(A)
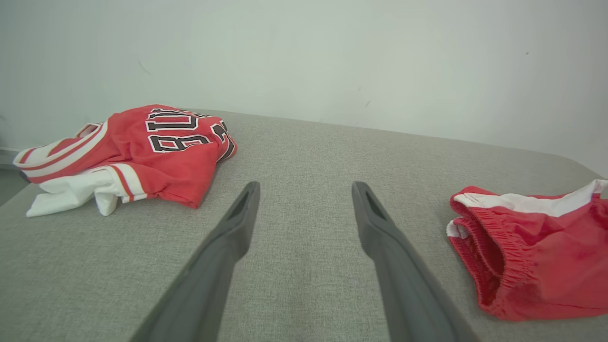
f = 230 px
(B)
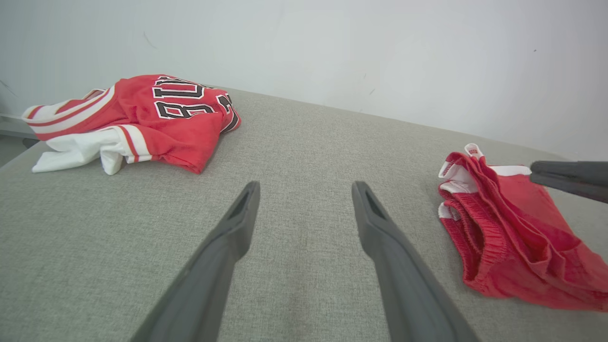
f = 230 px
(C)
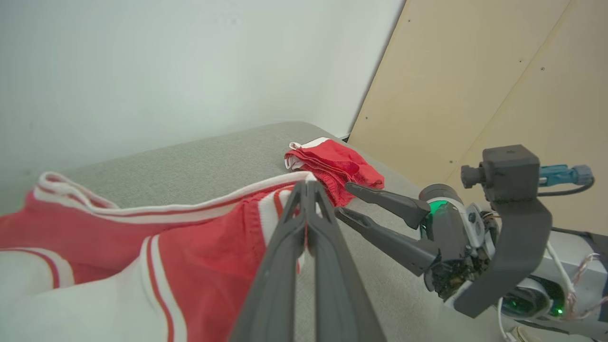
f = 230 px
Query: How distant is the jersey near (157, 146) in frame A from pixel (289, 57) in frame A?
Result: 39.9 cm.
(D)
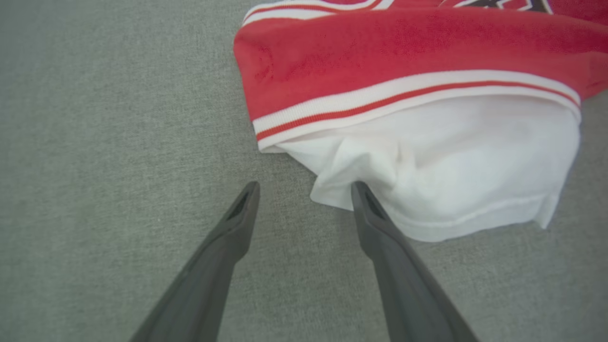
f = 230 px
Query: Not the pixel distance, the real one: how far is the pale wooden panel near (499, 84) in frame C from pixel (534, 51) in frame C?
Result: 12.8 cm.
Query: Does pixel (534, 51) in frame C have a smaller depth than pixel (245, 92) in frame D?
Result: No.
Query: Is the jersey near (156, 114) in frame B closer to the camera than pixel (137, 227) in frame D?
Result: No.
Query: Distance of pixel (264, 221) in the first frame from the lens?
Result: 22.4 cm.
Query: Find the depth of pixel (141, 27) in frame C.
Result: 40.3 cm.
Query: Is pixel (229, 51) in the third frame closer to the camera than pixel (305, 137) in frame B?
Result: No.
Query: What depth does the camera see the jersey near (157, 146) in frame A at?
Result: 25.1 cm.
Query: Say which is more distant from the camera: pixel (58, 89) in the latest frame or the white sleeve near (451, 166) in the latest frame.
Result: Pixel (58, 89) in the latest frame.
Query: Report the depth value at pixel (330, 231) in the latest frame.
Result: 10.3 cm.
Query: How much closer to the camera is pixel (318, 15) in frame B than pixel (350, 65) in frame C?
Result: 49.7 cm.
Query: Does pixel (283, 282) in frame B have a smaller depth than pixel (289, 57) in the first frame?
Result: Yes.
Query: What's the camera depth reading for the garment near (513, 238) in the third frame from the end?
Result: 17.6 cm.
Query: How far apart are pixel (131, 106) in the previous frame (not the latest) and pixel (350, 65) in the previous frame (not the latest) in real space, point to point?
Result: 84.2 cm.
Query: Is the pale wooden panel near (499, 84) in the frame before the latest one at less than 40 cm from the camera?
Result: No.
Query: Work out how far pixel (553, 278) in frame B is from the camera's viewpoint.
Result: 16.6 cm.
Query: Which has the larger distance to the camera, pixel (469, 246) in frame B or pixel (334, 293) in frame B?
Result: Pixel (469, 246) in frame B.
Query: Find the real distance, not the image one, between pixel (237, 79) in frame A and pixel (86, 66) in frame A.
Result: 37.0 cm.
